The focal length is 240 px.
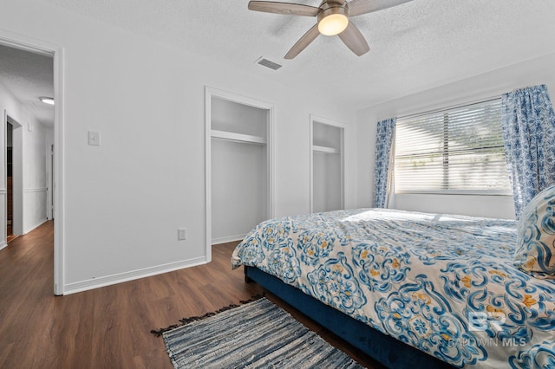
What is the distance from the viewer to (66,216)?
2002 mm

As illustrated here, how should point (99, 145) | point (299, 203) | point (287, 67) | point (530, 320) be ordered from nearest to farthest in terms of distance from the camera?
point (530, 320) < point (99, 145) < point (287, 67) < point (299, 203)

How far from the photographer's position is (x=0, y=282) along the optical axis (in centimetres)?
216

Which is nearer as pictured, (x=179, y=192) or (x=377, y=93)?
(x=179, y=192)

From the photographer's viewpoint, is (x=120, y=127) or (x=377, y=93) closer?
(x=120, y=127)

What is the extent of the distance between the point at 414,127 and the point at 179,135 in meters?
3.60

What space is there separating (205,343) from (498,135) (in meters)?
4.03

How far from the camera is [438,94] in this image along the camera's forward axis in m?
3.56

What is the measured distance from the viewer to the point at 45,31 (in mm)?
1963

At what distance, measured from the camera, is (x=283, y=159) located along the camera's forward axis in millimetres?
3529

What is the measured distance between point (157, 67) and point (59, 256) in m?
1.99

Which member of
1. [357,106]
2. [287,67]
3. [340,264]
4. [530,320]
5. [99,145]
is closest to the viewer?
[530,320]

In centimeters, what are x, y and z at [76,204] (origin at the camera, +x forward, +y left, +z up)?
(206, 175, -18)

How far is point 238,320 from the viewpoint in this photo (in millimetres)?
1604

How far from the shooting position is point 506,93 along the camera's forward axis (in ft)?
9.70

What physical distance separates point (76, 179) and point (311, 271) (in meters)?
2.14

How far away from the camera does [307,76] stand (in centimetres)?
333

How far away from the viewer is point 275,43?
256 cm

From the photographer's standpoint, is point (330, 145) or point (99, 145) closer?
point (99, 145)

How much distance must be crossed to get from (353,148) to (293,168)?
165 centimetres

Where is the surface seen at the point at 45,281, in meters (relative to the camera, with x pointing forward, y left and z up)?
(2.20, 2.16, -0.91)

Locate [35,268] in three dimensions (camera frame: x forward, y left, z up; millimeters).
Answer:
(2541, 2604, -899)

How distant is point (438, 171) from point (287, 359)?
3.55m
